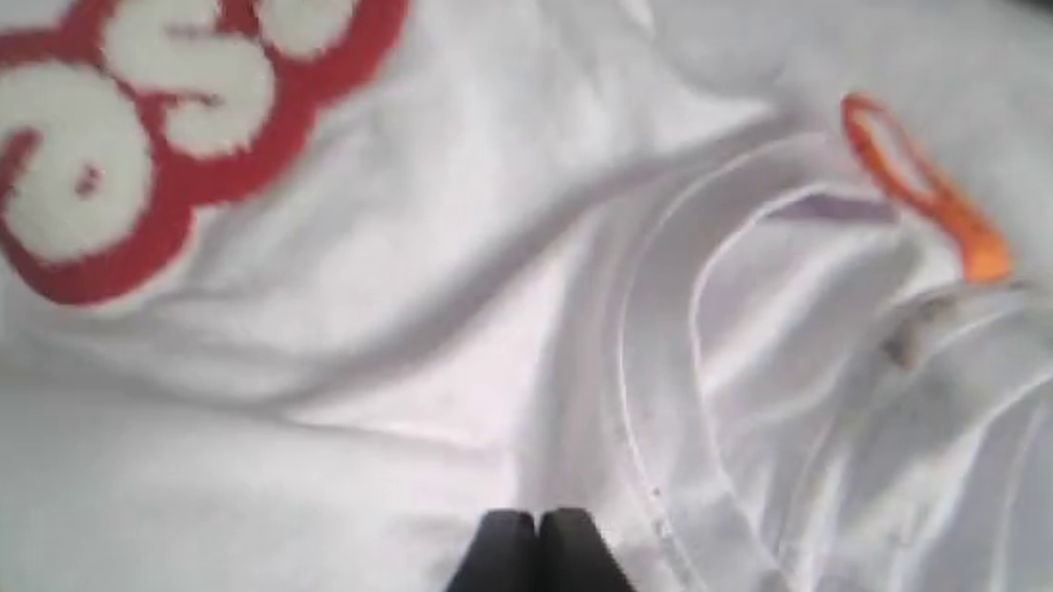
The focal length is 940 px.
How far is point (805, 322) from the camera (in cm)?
22.8
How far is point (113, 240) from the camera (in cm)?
23.3
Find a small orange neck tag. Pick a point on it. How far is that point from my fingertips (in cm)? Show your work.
Where the fingertips would meet: pixel (526, 568), depth ≈ 12.0 cm
Small orange neck tag: pixel (918, 182), depth ≈ 23.1 cm
Ahead = object depth - fingertip depth = 23.1 - 12.0 = 11.1 cm
Right of the fingertips ≈ 9.5 cm
Down from the fingertips ≈ -6.4 cm
Straight-line distance = √(ahead² + right² + down²) = √(11.1² + 9.5² + (-6.4)²) = 16.0 cm
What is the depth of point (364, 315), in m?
0.24
